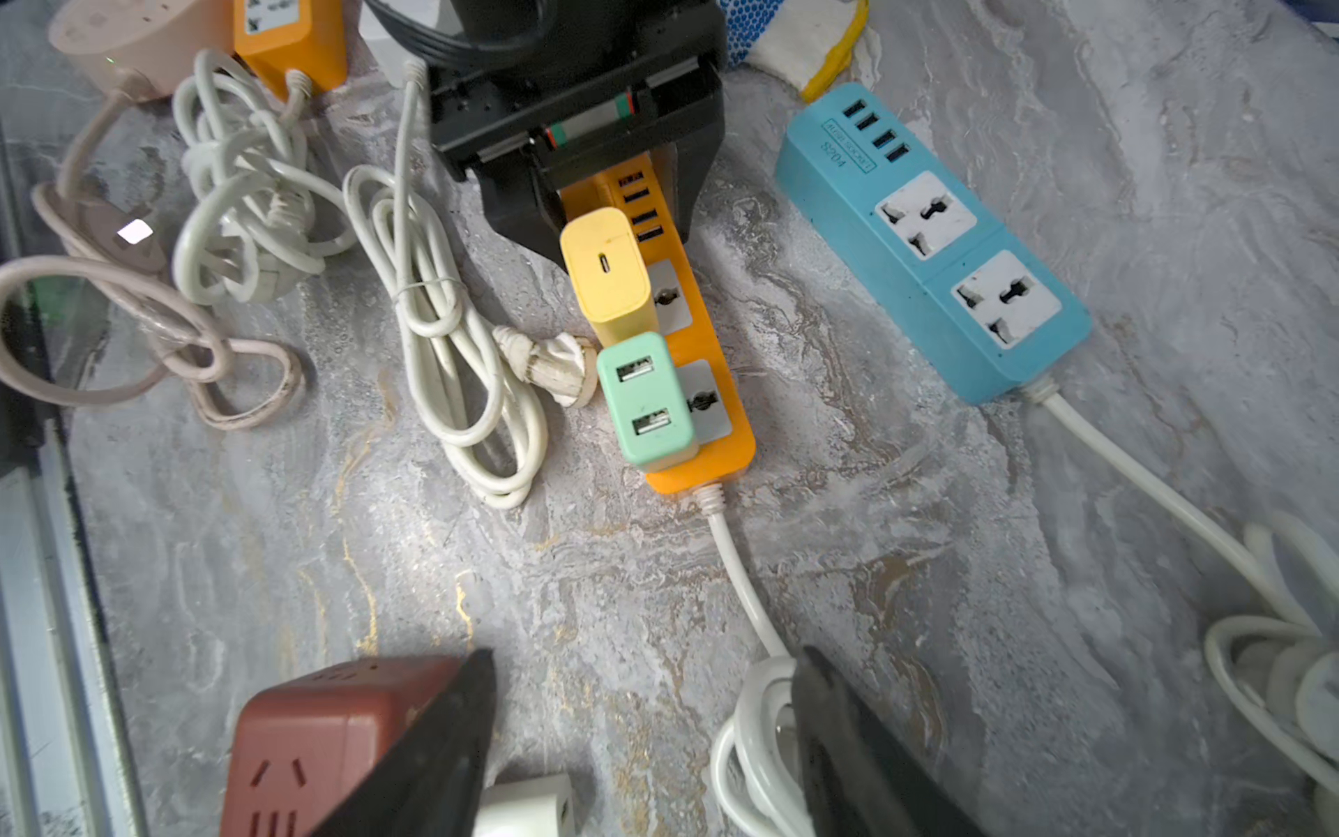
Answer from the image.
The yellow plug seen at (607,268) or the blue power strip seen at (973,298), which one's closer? The yellow plug
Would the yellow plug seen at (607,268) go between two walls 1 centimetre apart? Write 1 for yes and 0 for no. 0
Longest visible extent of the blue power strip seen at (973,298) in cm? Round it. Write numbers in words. Sixteen centimetres
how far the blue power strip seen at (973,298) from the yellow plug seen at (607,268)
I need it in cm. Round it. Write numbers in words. Sixteen centimetres
